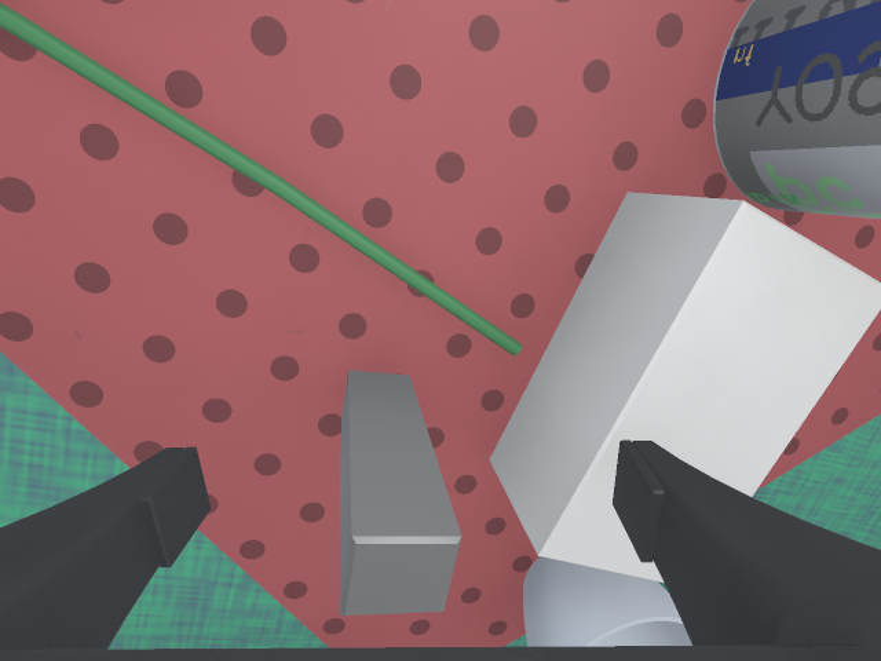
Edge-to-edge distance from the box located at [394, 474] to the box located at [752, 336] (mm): 33 mm
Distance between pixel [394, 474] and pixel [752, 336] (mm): 85 mm
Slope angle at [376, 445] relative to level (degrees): 90°
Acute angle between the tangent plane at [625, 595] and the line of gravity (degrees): 5°
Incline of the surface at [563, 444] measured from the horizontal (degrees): 90°
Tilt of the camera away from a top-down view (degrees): 22°
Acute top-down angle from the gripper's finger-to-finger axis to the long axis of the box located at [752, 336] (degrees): 64°
